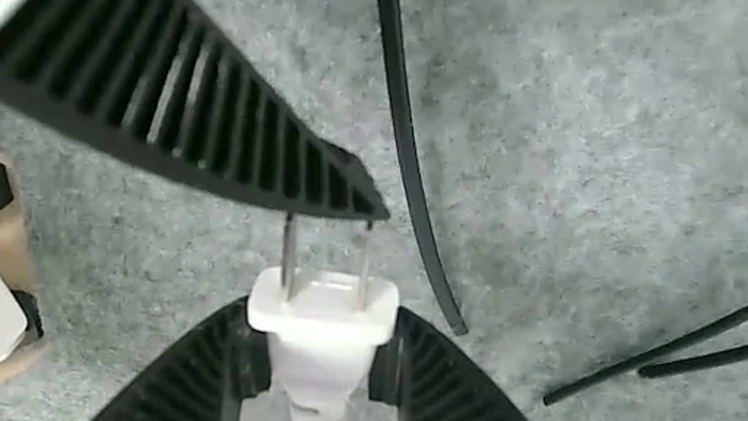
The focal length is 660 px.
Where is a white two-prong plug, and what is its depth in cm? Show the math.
Location: (326, 320)
Opposite edges: (248, 303), (370, 363)
Apparent size = sqrt((370 - 248)^2 + (363 - 303)^2) = 136 px
Actual size: about 2.4 cm
Depth = focal length * actual size / apparent size = 660 * 2.4 / 136 = 11.6 cm
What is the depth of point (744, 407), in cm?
22.0
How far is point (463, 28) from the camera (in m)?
0.174
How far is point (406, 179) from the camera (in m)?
0.185
